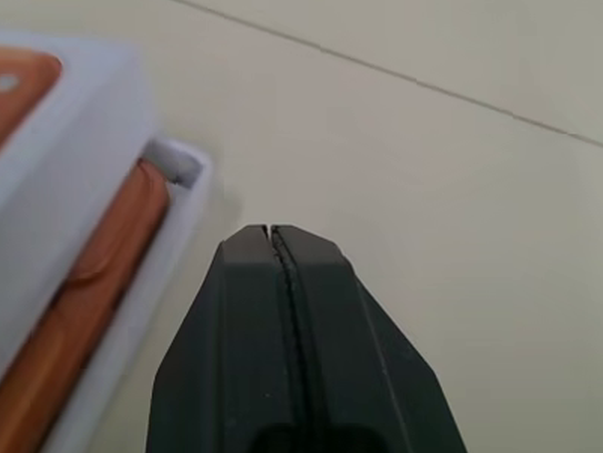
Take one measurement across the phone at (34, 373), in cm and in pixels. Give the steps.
Physical span ~ 1.3 cm
Endpoints: (14, 361), (68, 395)
Span in pixels = sqrt((68 - 14)**2 + (395 - 361)**2) = 64 px
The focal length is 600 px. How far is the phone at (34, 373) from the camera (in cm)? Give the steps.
Distance = focal length * physical span / span in pixels = 600 * 1.3 / 64 = 12.2 cm
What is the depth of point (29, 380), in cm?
11.3
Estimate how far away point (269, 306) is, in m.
0.070
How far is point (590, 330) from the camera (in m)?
0.160
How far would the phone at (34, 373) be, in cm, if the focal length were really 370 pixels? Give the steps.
Distance = focal length * physical span / span in pixels = 370 * 1.3 / 64 = 7.5 cm
